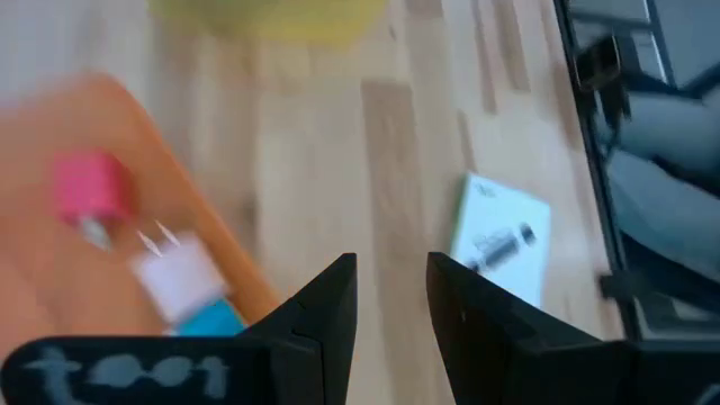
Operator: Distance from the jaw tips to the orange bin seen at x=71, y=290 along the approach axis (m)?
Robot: The approach-axis offset between the TCP and the orange bin seen at x=71, y=290 is 0.102 metres.
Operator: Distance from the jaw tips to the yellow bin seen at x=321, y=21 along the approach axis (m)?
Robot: The approach-axis offset between the TCP and the yellow bin seen at x=321, y=21 is 0.227 metres.
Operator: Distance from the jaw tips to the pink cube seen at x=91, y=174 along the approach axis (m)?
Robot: The approach-axis offset between the TCP and the pink cube seen at x=91, y=174 is 0.118 metres.
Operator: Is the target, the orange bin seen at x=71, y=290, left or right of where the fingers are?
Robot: To center on the orange bin seen at x=71, y=290, the arm must translate left.
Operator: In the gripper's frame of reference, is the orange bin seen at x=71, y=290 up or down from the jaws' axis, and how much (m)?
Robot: The TCP, moving up or down in the tool frame to center on the orange bin seen at x=71, y=290, needs to go 0.075 metres down.
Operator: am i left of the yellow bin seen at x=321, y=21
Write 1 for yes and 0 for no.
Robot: 0
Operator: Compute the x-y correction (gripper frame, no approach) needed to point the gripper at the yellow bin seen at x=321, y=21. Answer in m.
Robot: To line the gripper up with the yellow bin seen at x=321, y=21 in its own frame, it should move 0.044 metres left and 0.095 metres up.
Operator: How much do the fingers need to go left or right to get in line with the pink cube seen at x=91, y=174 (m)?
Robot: Laterally, the pink cube seen at x=91, y=174 lies away from the gripper tips by 0.177 metres left.
